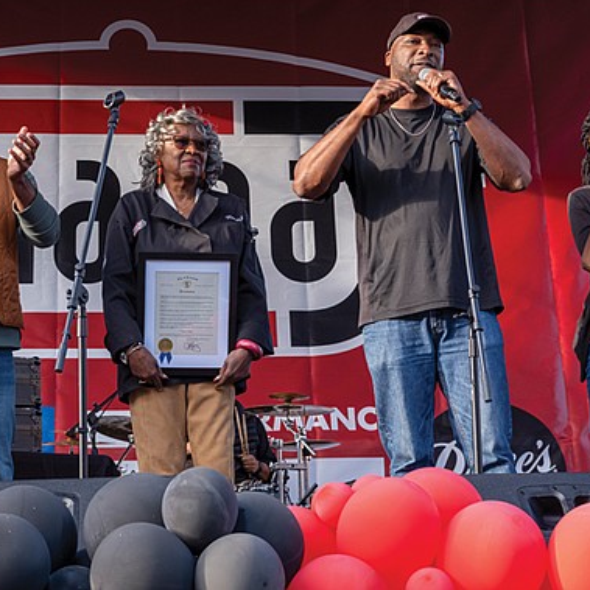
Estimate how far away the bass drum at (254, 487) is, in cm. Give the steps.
Opposite edges: (235, 485), (278, 490)
Physical span ≈ 22.0 cm
Span in the image = √((278 - 235)² + (490 - 485)²) = 43 px
Focal length ≈ 1270 px
Depth = focal length · physical span / span in the image = 1270 · 22.0 / 43 = 649.8 cm
